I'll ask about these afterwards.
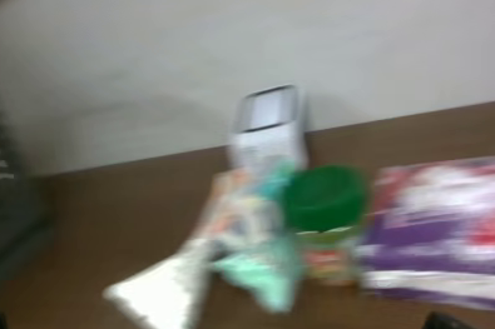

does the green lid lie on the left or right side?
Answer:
Right.
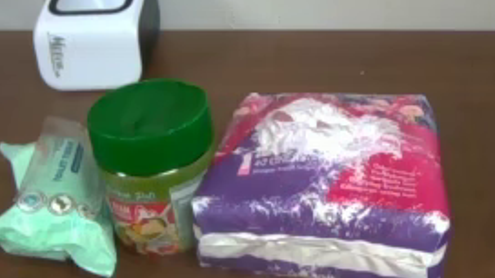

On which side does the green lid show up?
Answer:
Left.
